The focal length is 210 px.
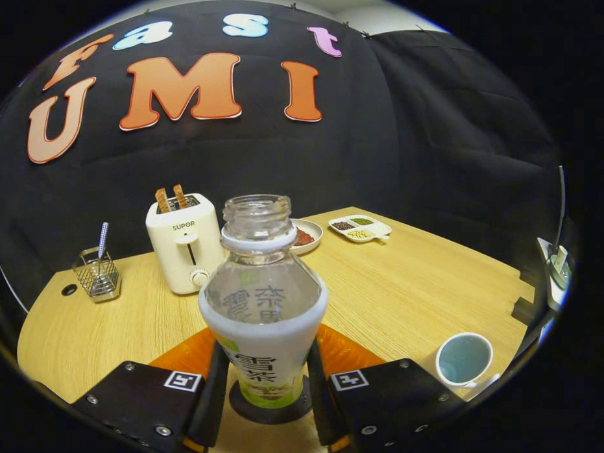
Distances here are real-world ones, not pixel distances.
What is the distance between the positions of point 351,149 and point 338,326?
32.27 inches

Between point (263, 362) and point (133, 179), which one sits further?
point (133, 179)

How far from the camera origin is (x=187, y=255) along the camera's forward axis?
0.299 meters

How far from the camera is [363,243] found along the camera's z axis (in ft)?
1.790

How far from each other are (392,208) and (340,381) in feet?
3.980

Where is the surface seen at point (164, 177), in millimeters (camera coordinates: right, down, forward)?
(-367, -161, 478)

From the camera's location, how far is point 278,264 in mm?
86

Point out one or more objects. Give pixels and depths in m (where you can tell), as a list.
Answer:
- dark coaster [268,412]
- uncapped bottle [263,305]: 0.077 m
- cup [464,360]
- toaster [183,244]: 0.282 m
- wooden table [405,292]: 0.337 m

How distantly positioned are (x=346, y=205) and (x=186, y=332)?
83.2 cm

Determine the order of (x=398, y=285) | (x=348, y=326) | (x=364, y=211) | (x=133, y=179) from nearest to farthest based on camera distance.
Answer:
1. (x=348, y=326)
2. (x=398, y=285)
3. (x=133, y=179)
4. (x=364, y=211)

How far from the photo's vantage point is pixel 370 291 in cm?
34.7

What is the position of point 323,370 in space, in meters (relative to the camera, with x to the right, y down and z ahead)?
(0.014, 0.078, 0.079)

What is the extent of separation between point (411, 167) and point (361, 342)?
1.138 metres

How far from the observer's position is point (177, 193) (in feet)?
1.097

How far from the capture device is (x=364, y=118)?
33.93 inches

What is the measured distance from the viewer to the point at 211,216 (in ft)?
1.059

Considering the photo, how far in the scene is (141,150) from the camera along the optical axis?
0.416 meters

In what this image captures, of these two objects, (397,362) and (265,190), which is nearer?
(397,362)
